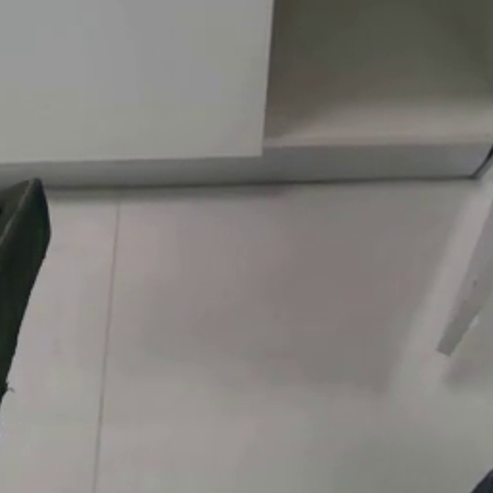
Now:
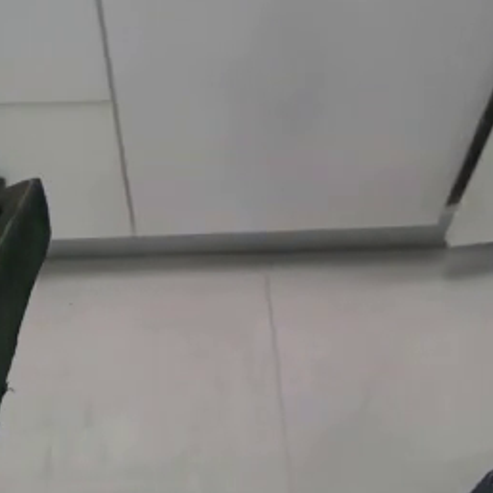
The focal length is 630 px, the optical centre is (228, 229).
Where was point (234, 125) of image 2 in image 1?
[45, 54]
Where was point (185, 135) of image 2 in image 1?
[1, 62]
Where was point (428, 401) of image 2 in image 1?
[249, 321]
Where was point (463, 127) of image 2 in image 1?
[264, 59]
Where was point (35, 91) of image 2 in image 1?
out of view
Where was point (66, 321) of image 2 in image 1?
out of view
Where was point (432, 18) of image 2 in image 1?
out of view
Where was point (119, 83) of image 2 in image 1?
out of view
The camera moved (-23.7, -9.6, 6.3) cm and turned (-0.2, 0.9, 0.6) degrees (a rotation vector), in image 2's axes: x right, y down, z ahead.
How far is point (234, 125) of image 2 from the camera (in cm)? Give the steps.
In image 1: (45, 54)
Lens distortion: small
Without the rotation = (45, 54) rotated by (0.2, -0.9, -0.6) degrees = (32, 53)
Parallax in x = 32 - 234 = -202 px
Pixels from centre = 32 - 228 = -196 px
Depth = (focal length * move right - pixels from centre * move ahead) / parallax = (630 * (-23.7) - (-196) * 6.3) / (-202) = (-14931 - (-1234.8)) / (-202) = -13696.2 / (-202) = 67.8 cm
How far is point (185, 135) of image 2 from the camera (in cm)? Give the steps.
In image 1: (1, 62)
Lens distortion: small
Without the rotation = (1, 62) rotated by (0.2, -0.9, -0.6) degrees = (-12, 61)
Parallax in x = -12 - 185 = -197 px
Pixels from centre = -12 - 228 = -240 px
Depth = (focal length * move right - pixels from centre * move ahead) / parallax = (630 * (-23.7) - (-240) * 6.3) / (-197) = (-14931 - (-1512)) / (-197) = -13419 / (-197) = 68.1 cm
